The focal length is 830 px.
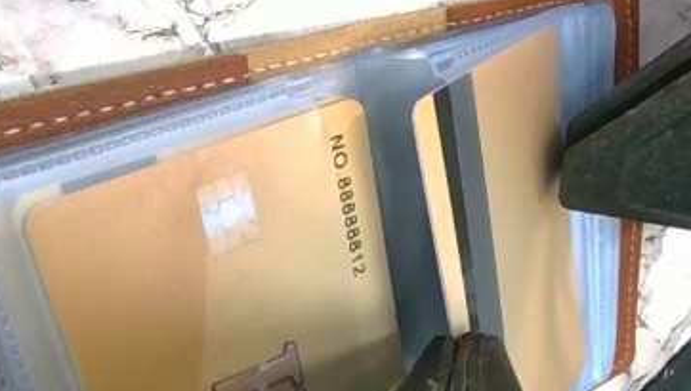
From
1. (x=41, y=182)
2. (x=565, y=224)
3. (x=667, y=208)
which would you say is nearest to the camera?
(x=41, y=182)

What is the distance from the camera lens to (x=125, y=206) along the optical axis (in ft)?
0.375

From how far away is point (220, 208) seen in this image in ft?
0.402

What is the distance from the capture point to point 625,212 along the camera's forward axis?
0.158 m

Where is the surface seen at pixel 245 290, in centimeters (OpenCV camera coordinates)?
(-1.4, 1.4, 12.7)

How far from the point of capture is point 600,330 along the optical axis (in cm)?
19.8

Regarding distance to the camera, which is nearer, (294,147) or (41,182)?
(41,182)

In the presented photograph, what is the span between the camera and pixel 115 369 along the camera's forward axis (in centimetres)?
11.7

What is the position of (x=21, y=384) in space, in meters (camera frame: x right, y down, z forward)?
(-0.040, 0.024, 0.111)

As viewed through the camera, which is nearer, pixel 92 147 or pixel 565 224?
pixel 92 147

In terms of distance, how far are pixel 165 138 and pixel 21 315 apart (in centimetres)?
2.8

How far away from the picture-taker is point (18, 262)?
0.107 meters

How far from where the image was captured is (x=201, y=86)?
0.126 m

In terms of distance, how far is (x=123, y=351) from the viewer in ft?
0.385

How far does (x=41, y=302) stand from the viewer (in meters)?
0.110

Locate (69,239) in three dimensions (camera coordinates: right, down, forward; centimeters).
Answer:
(-3.3, 0.6, 11.1)

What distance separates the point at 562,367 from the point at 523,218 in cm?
4.3

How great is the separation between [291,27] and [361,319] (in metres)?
0.049

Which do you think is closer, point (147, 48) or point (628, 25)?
point (147, 48)

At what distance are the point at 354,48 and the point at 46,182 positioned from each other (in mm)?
55

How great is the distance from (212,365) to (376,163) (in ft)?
0.136

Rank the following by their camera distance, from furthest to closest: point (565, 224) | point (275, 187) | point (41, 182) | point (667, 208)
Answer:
1. point (565, 224)
2. point (667, 208)
3. point (275, 187)
4. point (41, 182)
